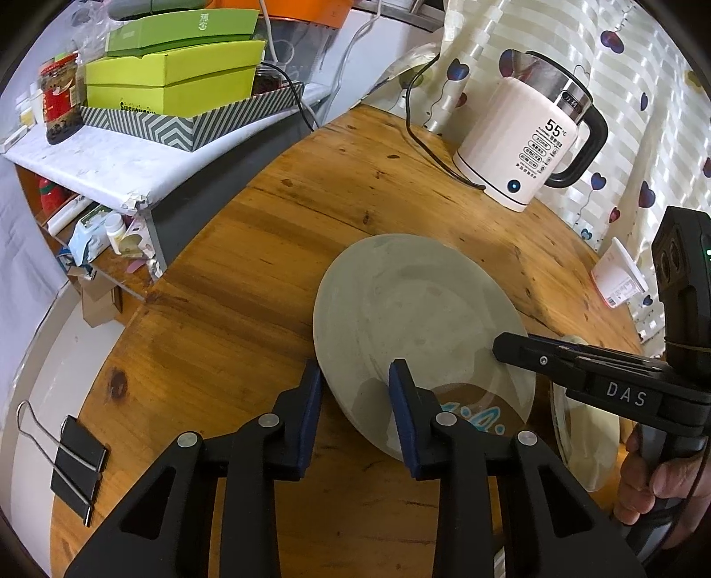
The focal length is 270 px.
Operator: In three-dimensional space, how far apart are the surface at x=245, y=74 and the surface at x=170, y=142? Measure in centimetres.
Robot: 13.3cm.
Operator: The plate seen at x=413, y=311 and the surface at x=270, y=242: distance? Measure in centimetres.
Robot: 9.9cm.
Operator: Estimate the camera's range to the desk seen at x=267, y=249. Measure in centimetres.
Robot: 16.3cm.
